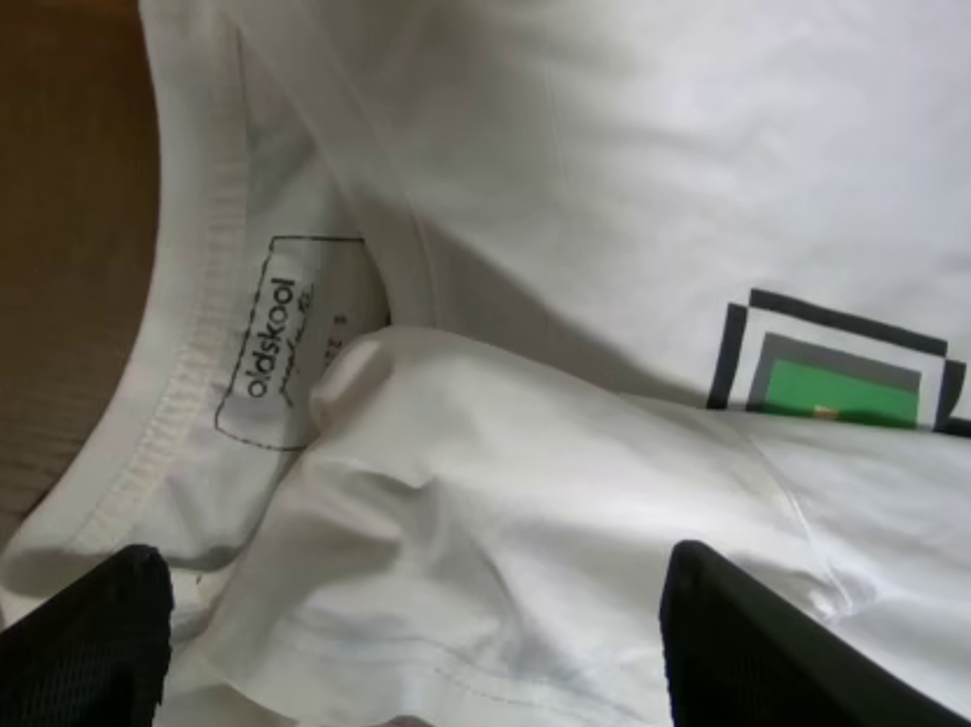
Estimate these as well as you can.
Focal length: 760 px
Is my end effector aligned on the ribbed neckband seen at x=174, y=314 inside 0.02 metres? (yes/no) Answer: No
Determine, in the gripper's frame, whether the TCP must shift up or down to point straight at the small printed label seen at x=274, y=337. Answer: Down
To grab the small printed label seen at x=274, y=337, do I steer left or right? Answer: Left
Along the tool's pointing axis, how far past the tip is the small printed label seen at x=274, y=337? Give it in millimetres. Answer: 111 millimetres
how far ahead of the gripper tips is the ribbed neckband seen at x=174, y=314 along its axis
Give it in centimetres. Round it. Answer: 11 centimetres
